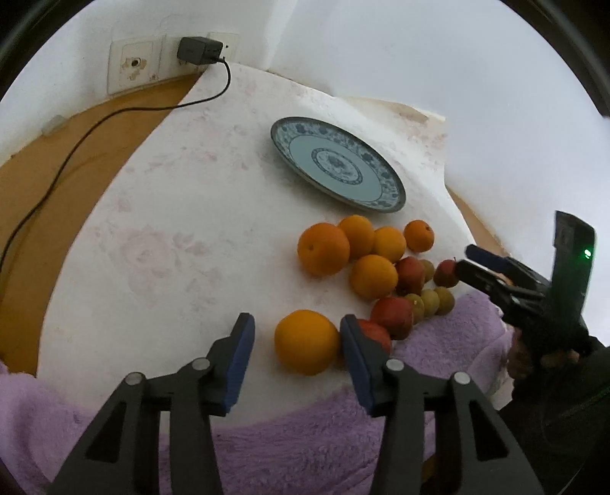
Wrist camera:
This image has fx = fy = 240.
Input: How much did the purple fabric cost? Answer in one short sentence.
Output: The photo can't show how much the purple fabric cost.
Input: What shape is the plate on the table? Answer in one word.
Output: Round
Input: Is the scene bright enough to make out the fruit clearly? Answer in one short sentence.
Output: Yes, there is enough light to see the fruit clearly.
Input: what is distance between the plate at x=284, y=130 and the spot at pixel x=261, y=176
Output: That's roughly 0.090 meters.
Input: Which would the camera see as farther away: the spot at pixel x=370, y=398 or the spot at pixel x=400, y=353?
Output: The more distant is the spot at pixel x=400, y=353.
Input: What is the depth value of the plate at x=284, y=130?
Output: It's about 0.244 meters away.
